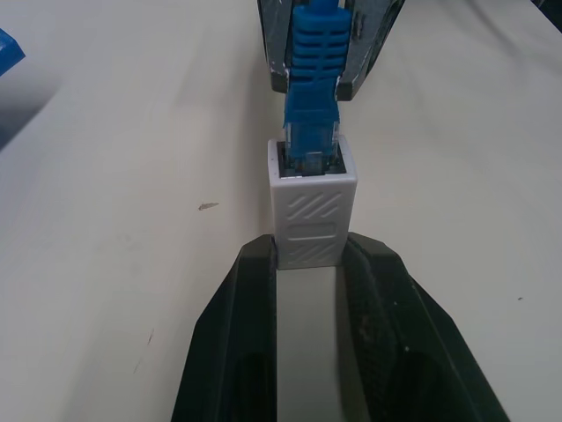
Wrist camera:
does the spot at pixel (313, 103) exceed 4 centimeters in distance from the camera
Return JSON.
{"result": true}
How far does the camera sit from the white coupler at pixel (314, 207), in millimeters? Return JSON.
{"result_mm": 85}
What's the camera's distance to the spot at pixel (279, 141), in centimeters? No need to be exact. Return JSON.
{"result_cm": 9}
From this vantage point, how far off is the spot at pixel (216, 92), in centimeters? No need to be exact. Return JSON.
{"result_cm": 17}
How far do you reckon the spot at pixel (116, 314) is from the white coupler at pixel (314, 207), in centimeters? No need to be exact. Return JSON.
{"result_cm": 6}
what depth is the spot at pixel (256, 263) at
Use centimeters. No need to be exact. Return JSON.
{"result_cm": 8}
